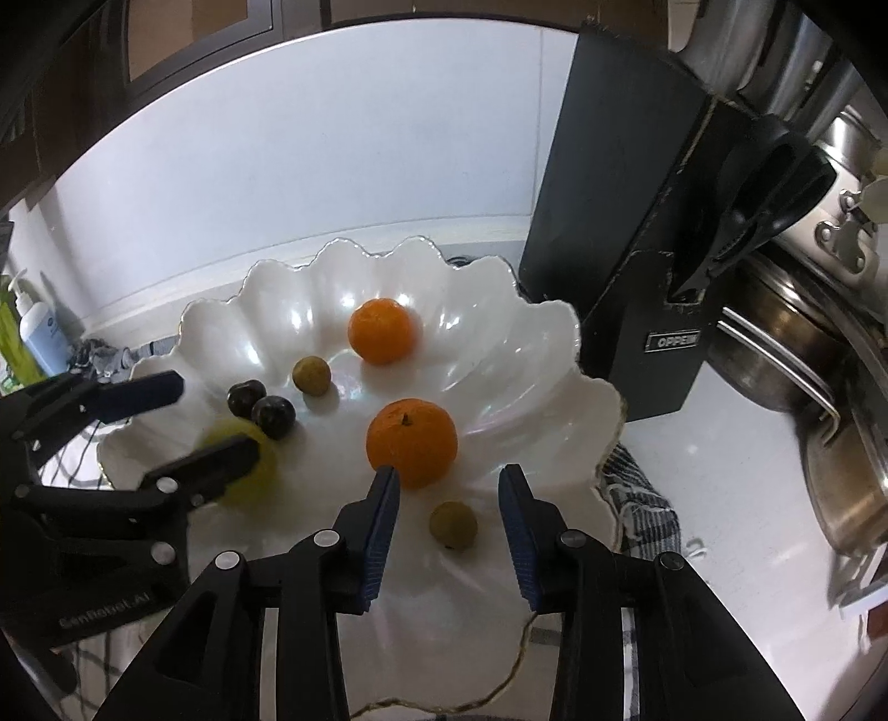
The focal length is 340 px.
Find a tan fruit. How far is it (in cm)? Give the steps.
Location: (454, 526)
Opposite edges: (429, 517), (477, 533)
Apparent span = √((477 - 429)² + (533 - 517)²) = 51 px
Actual span ≈ 2.3 cm
Distance from the camera = focal length × actual span / apparent span = 340 × 2.3 / 51 = 15.3 cm
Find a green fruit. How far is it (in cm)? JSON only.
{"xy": [267, 472], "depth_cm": 15.6}
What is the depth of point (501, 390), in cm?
19.6
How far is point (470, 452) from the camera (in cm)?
18.5
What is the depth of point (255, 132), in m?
0.187
